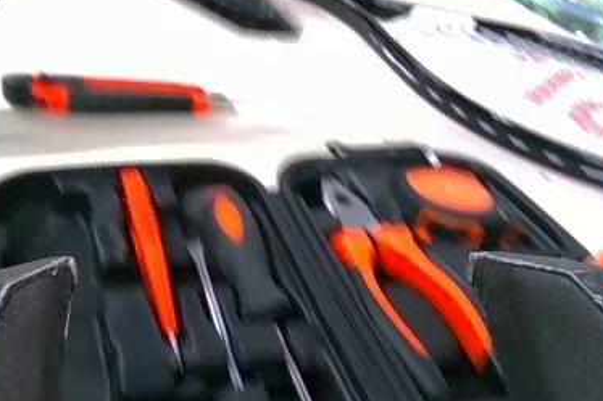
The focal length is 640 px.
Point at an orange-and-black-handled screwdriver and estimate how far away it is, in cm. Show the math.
Location: (62, 94)
Edges: (3, 91), (228, 102)
Apparent size = √((228 - 3)² + (102 - 91)²) = 225 px
True size ≈ 15.6 cm
Distance from the camera = focal length · true size / apparent size = 640 · 15.6 / 225 = 44.4 cm
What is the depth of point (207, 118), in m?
0.45
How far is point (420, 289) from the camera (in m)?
0.29
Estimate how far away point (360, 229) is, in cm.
32.3
